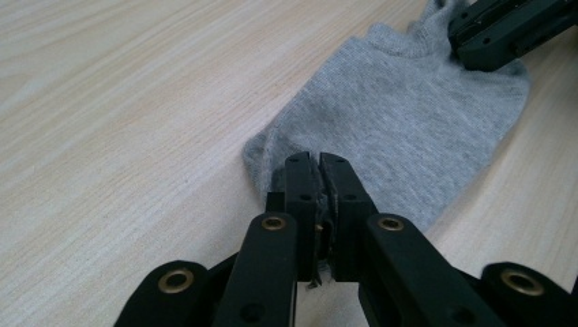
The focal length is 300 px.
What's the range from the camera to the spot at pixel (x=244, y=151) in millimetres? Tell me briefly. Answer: The spot at pixel (x=244, y=151) sits 129mm from the camera.
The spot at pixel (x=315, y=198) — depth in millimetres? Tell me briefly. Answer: From the viewpoint of this photo, the spot at pixel (x=315, y=198) is 79mm away.
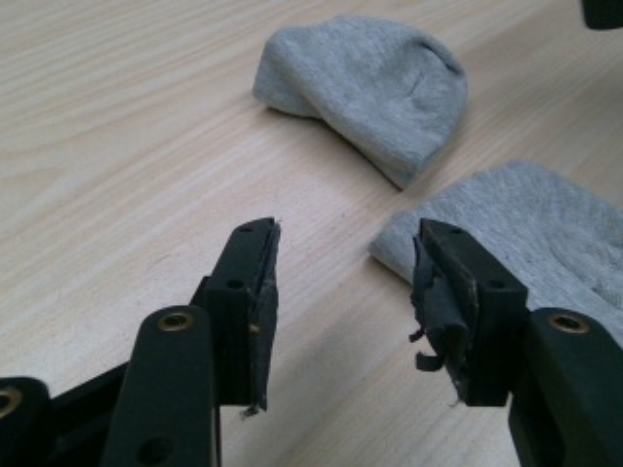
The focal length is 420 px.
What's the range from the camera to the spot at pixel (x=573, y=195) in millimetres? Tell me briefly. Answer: The spot at pixel (x=573, y=195) sits 159mm from the camera.
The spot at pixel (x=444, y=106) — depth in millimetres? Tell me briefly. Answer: From the viewpoint of this photo, the spot at pixel (x=444, y=106) is 175mm away.
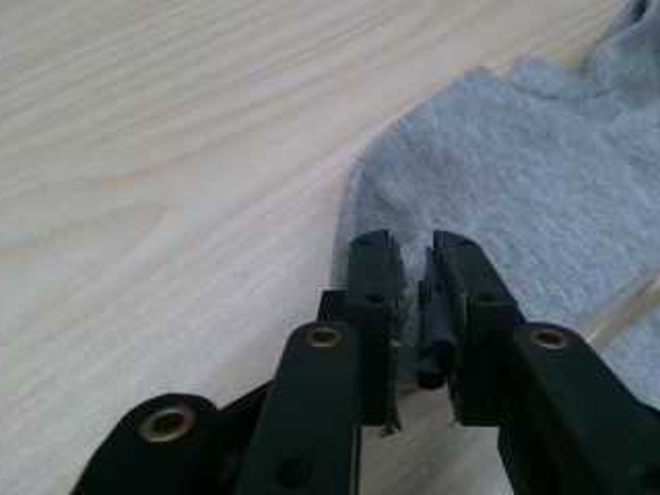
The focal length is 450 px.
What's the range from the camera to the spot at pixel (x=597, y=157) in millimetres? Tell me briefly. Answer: The spot at pixel (x=597, y=157) sits 128mm from the camera.
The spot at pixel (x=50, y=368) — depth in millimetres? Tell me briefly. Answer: From the viewpoint of this photo, the spot at pixel (x=50, y=368) is 115mm away.
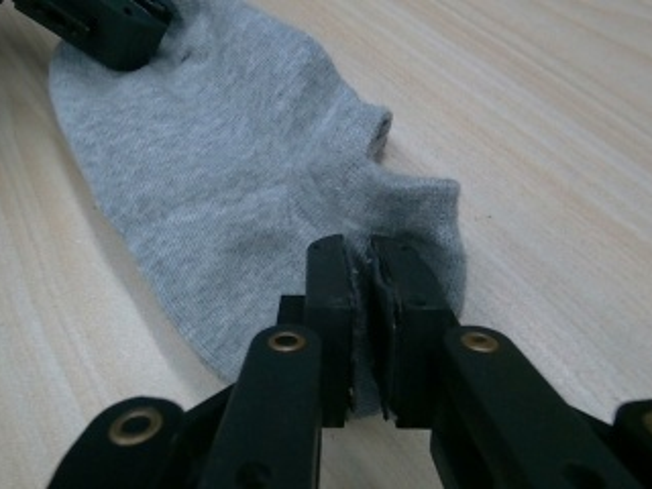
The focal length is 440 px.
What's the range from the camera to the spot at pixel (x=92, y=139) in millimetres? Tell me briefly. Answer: The spot at pixel (x=92, y=139) sits 129mm from the camera.
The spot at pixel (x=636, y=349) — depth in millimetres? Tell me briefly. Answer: From the viewpoint of this photo, the spot at pixel (x=636, y=349) is 111mm away.
